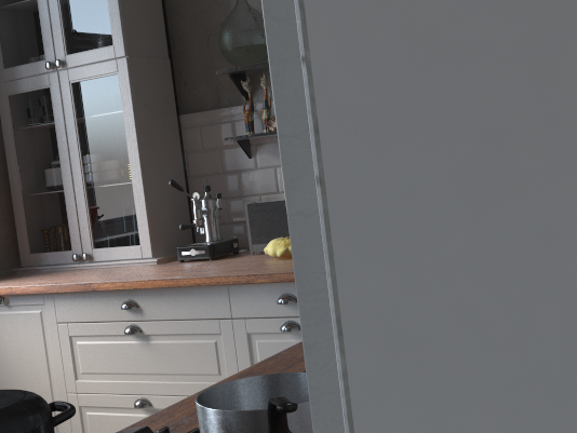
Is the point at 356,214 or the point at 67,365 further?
the point at 67,365

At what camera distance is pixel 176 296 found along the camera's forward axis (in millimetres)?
3663

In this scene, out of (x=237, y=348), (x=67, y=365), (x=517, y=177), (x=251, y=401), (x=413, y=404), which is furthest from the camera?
(x=67, y=365)

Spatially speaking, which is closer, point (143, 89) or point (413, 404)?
point (413, 404)

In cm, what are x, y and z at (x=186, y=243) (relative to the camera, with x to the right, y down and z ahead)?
(-48, 13, 449)

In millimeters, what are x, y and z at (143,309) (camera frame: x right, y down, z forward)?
(-574, 367, 3746)

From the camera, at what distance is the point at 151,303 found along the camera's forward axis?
372 centimetres

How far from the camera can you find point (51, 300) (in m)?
3.96

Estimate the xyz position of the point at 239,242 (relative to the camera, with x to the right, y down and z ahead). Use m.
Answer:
(-0.23, 0.12, 4.45)

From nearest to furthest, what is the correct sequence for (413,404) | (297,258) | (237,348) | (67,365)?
(413,404), (297,258), (237,348), (67,365)

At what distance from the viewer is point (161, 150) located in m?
4.37

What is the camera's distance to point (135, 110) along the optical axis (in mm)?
4221

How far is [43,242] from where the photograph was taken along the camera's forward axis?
4555mm

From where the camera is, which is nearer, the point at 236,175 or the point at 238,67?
the point at 238,67

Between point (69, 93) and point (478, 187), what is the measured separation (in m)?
4.13

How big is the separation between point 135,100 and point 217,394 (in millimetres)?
3168

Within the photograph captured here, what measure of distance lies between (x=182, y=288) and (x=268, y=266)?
343 millimetres

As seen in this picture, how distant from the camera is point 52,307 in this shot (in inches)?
156

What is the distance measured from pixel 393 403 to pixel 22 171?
4334mm

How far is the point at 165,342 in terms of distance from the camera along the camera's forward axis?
3.72 m

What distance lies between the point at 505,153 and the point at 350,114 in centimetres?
7

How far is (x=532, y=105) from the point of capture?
41cm
